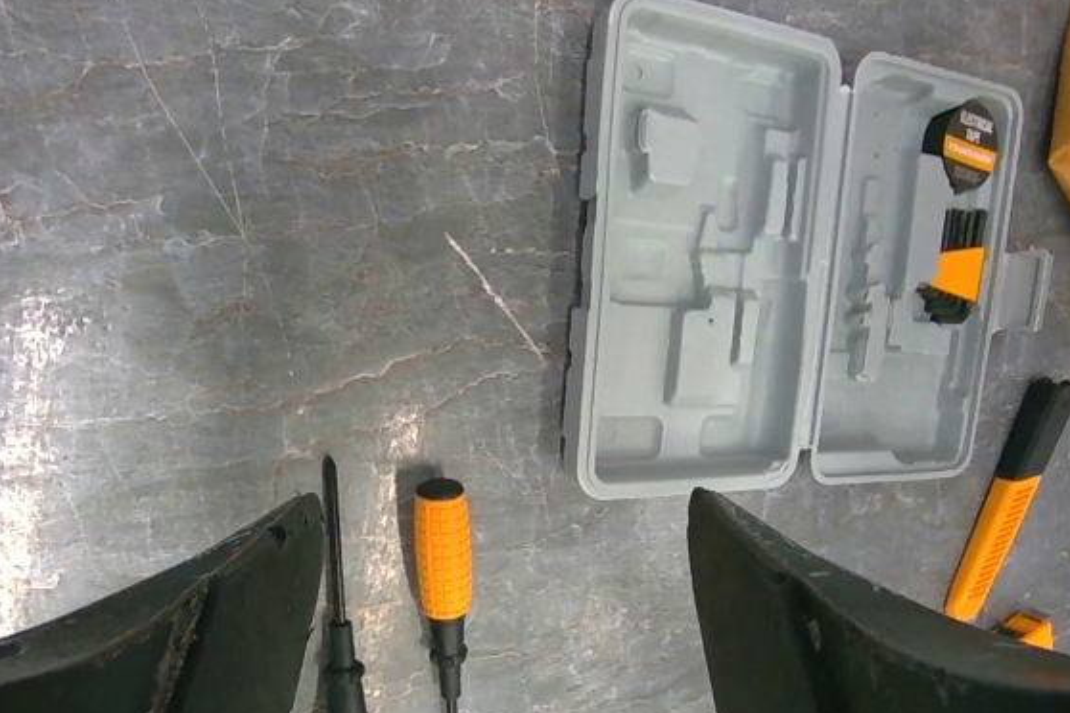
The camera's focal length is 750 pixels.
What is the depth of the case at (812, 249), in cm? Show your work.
Actual size ≈ 18.8 cm
Edges: (798, 459), (827, 38)
Apparent size = √((827 − 798)² + (459 − 38)²) = 422 px
Depth = focal length × actual size / apparent size = 750 × 18.8 / 422 = 33.4 cm
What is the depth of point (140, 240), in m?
0.250
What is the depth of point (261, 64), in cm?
25.6
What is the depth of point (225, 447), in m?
0.272
